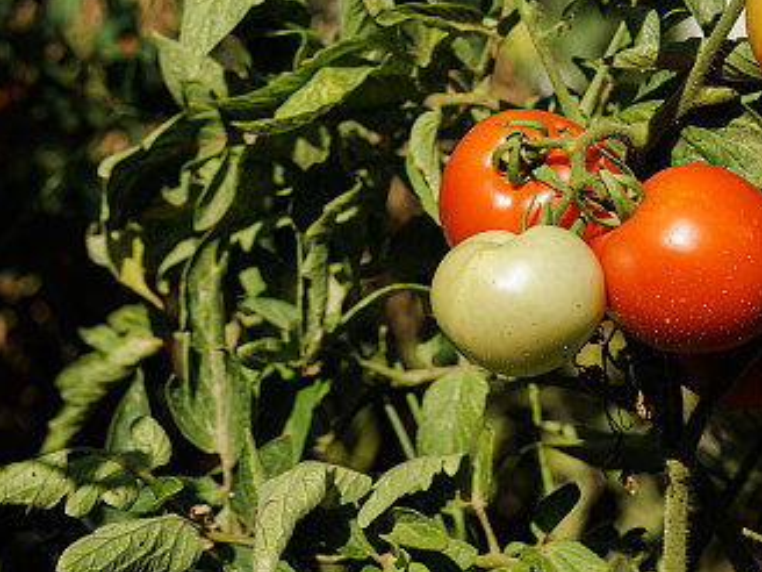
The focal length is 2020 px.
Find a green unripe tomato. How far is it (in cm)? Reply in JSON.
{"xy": [519, 298], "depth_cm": 68.0}
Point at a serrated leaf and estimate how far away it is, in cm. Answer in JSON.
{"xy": [26, 482], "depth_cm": 76.4}
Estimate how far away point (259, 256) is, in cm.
86.4
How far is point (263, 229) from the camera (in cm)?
86.0
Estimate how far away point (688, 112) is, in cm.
78.0
